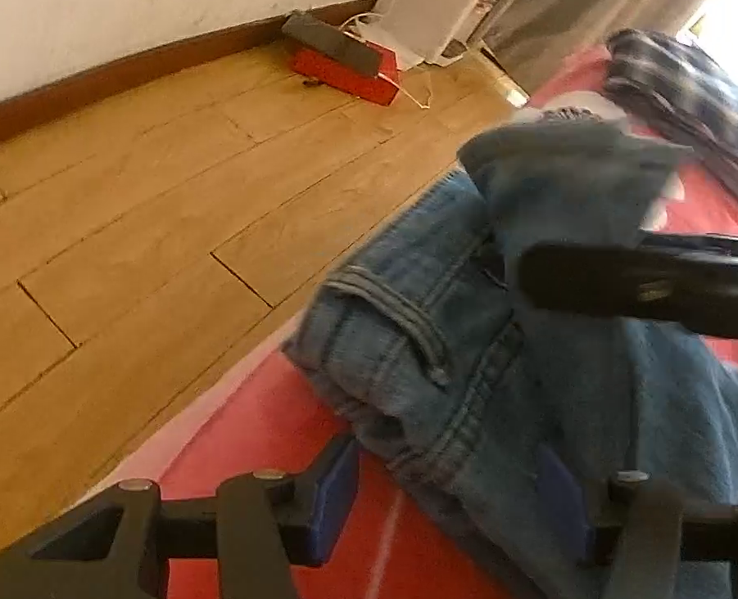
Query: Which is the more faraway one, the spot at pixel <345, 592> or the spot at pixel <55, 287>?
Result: The spot at pixel <55, 287>
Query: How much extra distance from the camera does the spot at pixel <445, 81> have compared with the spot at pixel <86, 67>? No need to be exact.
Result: 0.7 m
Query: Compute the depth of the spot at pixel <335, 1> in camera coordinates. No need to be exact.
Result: 1.4 m
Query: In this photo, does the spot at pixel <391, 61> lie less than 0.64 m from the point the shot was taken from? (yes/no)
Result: No
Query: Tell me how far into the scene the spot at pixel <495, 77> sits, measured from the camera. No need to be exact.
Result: 1.8 m
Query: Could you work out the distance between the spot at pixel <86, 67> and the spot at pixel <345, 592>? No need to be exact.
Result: 1.0 m
